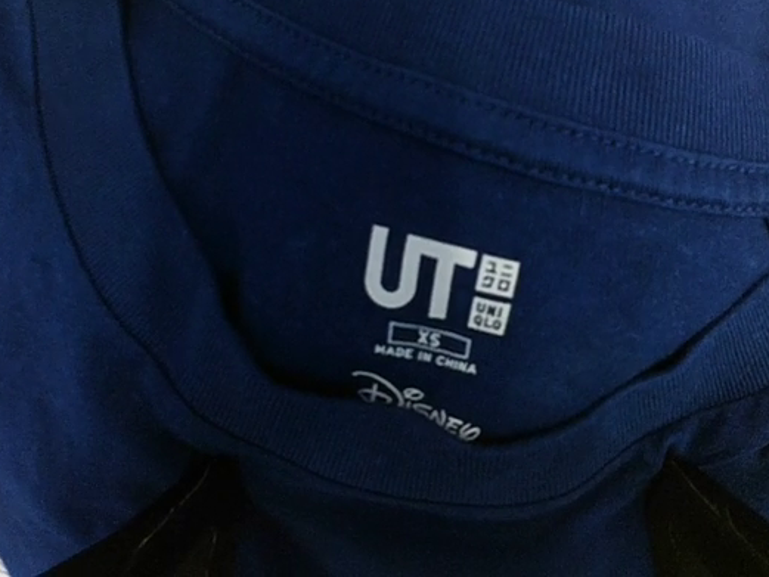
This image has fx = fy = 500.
[request] Of the navy shirt at pixel (397, 31) and the white printed label at pixel (436, 297), which one is closer to the gripper's fingertips?
1. the white printed label 2. the navy shirt
[reply] 1.
[request] Does the ribbed collar at pixel (545, 111) fall outside a 10 cm radius around the gripper's fingertips?
1. No 2. Yes
[reply] 1.
